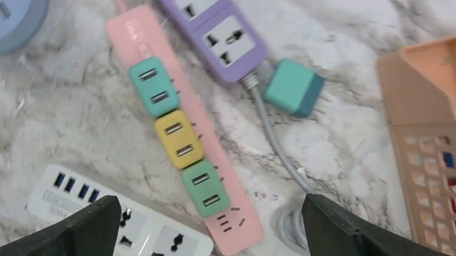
How wide is the yellow plug at pixel column 173, row 129 where the fingers would close on it in millimetres?
Answer: about 24 mm
How far back from the lens is the white power strip at pixel column 163, row 244 in millimetres?
Answer: about 293 mm
What's the depth of the pink plug adapter at pixel column 135, row 30 in this frame in millimetres?
Answer: about 283 mm
For this image, determine the depth of the yellow plug at pixel column 173, row 129. (in millimetres)
Answer: about 248 mm
Please estimate the real-world length of the yellow plug at pixel column 173, row 129, taking its longest visible dimension. (in millimetres)
Answer: about 40 mm
Taking depth into account, what's the distance between the pink plug adapter at pixel column 135, row 30 and the yellow plug at pixel column 173, row 129 in millimetres?
Answer: about 101 mm
